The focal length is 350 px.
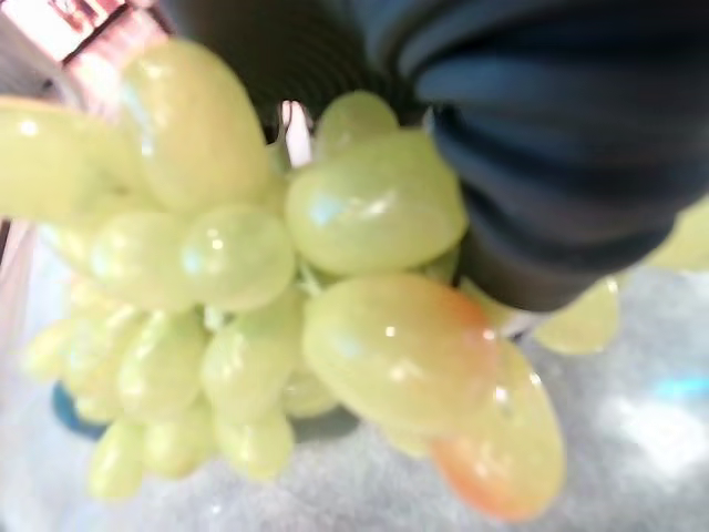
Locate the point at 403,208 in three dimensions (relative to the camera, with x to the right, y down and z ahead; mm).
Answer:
(8, -15, 66)

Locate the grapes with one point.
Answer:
(367,334)

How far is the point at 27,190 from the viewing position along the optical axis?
0.073 m

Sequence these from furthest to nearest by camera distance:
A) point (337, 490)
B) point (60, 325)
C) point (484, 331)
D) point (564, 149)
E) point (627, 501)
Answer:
point (337, 490) → point (627, 501) → point (60, 325) → point (484, 331) → point (564, 149)

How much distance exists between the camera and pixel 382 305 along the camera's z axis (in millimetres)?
67

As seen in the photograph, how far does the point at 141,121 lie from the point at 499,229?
0.071m

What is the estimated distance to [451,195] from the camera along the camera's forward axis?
67 millimetres

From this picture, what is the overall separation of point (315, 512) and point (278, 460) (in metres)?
0.487

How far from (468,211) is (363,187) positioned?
2.0 cm

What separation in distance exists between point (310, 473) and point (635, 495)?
1.347 ft

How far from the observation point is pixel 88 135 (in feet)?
0.248

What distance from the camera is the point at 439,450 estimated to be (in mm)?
73

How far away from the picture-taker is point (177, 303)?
0.078 meters

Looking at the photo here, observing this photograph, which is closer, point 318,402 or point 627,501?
point 318,402

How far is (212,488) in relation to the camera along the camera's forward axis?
0.586 metres

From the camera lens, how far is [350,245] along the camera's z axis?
6.9cm

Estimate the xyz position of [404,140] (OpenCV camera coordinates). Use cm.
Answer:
(0.8, -2.8, 6.6)

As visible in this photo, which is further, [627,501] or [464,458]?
[627,501]
